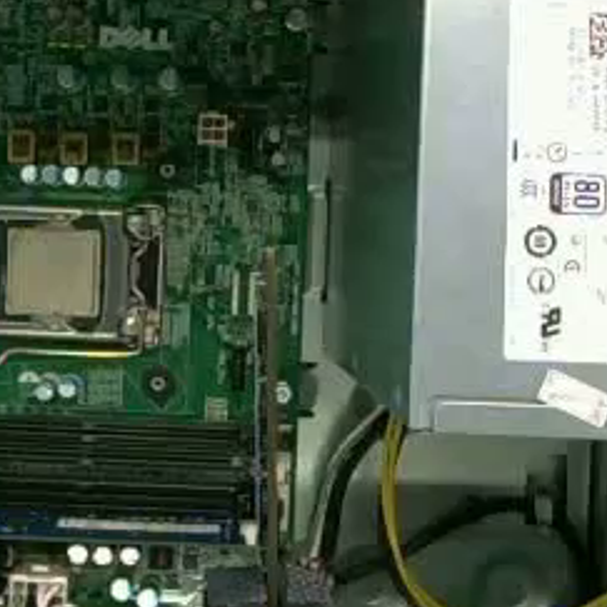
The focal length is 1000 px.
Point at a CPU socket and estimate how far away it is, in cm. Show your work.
Pixel: (66, 273)
Opposite edges: (66, 208), (66, 340)
Apparent span = 340 − 208 = 132 px
Real span ≈ 4.6 cm
Distance = focal length × real span ÷ apparent span = 1000 × 4.6 ÷ 132 = 34.8 cm
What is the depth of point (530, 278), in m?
0.208
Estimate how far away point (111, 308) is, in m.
0.344
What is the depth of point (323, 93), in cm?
35.5
